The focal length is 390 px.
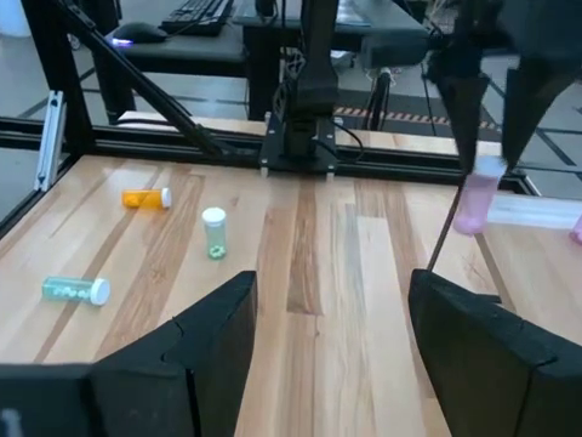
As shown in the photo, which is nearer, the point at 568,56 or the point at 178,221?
the point at 568,56

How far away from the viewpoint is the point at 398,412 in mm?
346

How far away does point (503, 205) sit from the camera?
1.150 feet

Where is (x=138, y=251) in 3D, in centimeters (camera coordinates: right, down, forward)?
(-18.9, 4.1, 48.9)

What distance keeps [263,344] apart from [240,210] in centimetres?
22.4

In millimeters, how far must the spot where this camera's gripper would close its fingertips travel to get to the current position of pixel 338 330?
321

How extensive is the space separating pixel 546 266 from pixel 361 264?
228 millimetres

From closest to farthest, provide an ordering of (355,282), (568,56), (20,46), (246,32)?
(568,56), (355,282), (246,32), (20,46)

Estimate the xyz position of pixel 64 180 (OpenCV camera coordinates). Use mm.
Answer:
(-344, -58, 598)

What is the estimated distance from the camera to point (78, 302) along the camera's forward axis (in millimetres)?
422

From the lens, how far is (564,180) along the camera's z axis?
2.31m

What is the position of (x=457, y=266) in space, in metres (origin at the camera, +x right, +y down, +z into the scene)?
(0.215, 0.062, 0.499)

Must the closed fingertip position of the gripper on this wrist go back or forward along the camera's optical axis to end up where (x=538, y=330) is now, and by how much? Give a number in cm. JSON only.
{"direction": "back", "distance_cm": 4.2}

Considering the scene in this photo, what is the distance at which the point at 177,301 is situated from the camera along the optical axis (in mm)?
431

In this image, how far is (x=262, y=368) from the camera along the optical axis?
374mm

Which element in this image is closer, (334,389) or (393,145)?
(334,389)

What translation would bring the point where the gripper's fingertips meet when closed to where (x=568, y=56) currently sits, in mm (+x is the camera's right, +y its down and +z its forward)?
(137, -107, 98)

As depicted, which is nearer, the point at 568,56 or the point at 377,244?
the point at 568,56

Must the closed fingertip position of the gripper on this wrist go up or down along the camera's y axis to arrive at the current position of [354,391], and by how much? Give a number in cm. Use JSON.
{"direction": "down", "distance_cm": 14.1}

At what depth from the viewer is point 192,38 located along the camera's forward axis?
100.0 centimetres

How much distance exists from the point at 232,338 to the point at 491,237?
0.29 meters

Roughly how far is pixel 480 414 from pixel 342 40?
0.98 m

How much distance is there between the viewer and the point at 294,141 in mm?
626

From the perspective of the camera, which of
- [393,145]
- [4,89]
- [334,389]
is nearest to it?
[334,389]

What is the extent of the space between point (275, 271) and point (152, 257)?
15.2 cm

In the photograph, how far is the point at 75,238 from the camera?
1.640 feet

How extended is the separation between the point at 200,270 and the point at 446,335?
41.4 cm
